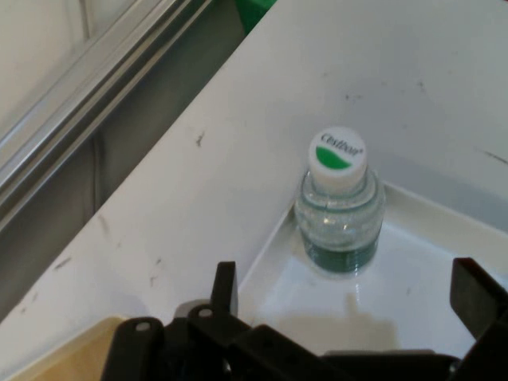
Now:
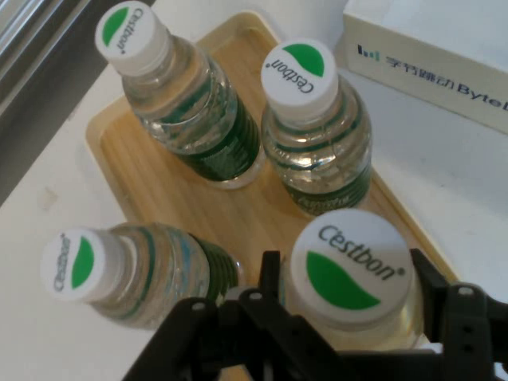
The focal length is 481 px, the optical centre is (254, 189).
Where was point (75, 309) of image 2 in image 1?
out of view
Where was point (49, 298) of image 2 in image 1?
out of view
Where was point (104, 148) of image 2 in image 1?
out of view
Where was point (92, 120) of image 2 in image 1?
out of view
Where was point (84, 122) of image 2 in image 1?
out of view
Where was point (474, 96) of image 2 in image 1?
out of view
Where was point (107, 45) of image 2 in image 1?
out of view
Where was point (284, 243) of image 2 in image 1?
out of view
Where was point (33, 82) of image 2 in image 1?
out of view
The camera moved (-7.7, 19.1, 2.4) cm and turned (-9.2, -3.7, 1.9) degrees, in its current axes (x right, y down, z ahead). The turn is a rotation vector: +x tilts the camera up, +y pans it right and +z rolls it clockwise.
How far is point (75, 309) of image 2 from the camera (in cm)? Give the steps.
In image 1: out of view, so can't triangulate
Depth ~ 40.0 cm
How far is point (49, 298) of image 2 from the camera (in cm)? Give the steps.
In image 1: out of view, so can't triangulate
Depth ~ 40.9 cm
